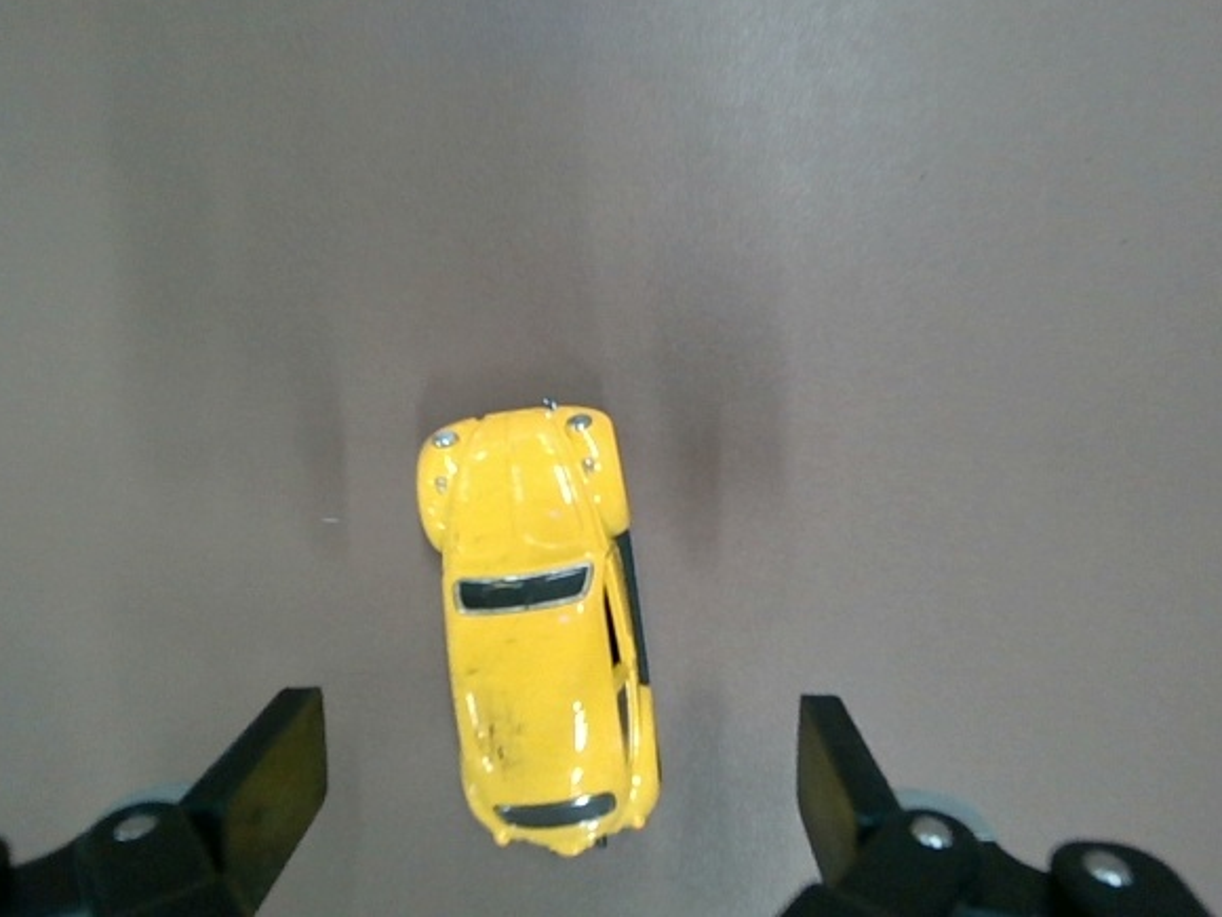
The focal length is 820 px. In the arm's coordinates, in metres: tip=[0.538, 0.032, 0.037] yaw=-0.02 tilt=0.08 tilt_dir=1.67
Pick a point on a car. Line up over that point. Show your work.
Car: pixel (538, 618)
Going straight down, the gripper lands at: (568, 711)
Offset right in the picture ≈ -0.005 m
Offset up in the picture ≈ 0.020 m
Picture right, in the arm's axes = (cos(yaw), sin(yaw)) = (cos(-0.02), sin(-0.02)) = (1.000, -0.020)
Picture up, in the arm's axes = (-sin(yaw), cos(yaw)) = (0.020, 1.000)
Move = offset right × picture right + offset up × picture up = -0.005 × (1.000, -0.020) + 0.020 × (0.020, 1.000) = (-0.005, 0.020) m
Goal = tip + move = (0.538, 0.032) + (-0.005, 0.020) = (0.533, 0.052) m
Distance to move = √((-0.005)² + 0.020²) = 0.021 m
Lined up already (within 0.02 m)? 0.021 ≥ 0.02, so no
